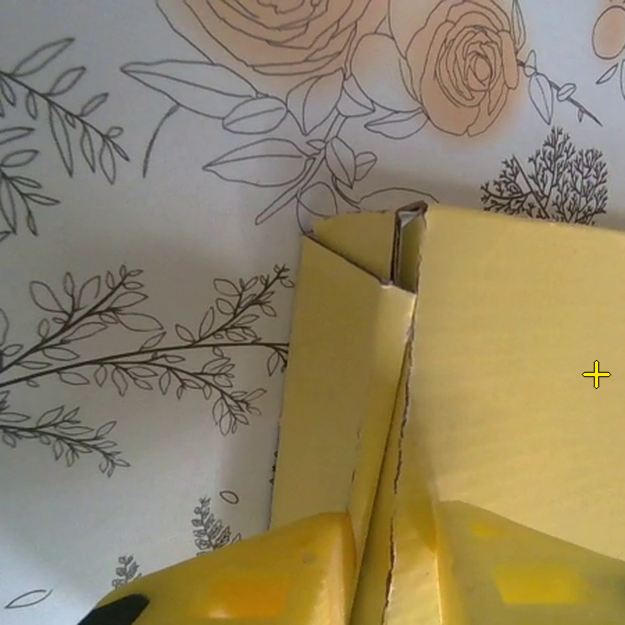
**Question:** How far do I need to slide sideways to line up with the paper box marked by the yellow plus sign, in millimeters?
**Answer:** right 42 millimeters

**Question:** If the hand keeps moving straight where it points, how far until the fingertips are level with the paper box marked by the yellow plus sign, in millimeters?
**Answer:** 25 millimeters

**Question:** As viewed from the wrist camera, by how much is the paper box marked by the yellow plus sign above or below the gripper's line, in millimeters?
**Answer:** up 17 millimeters

